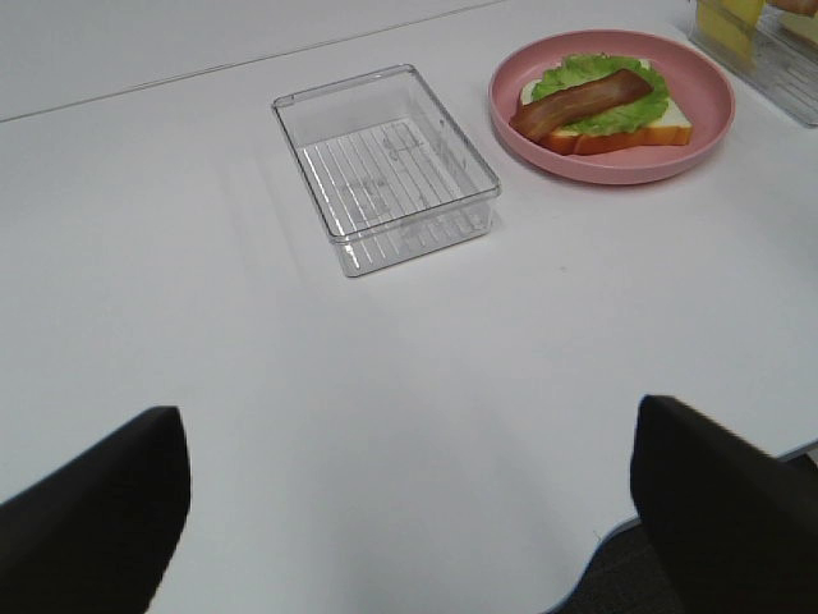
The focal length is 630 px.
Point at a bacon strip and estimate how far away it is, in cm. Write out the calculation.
Position in the image: (575, 102)
Edges: (515, 129), (640, 77)
Size in the image = √((640 - 515)² + (129 - 77)²) = 135 px
Physical size ≈ 12.3 cm
Depth = focal length · physical size / size in the image = 630 · 12.3 / 135 = 57.4 cm
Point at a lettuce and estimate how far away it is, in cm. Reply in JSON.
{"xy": [578, 69], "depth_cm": 58.8}
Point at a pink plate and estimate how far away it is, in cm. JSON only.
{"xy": [699, 88], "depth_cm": 57.8}
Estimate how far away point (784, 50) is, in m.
0.56
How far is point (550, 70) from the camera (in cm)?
59.3
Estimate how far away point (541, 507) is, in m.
0.36
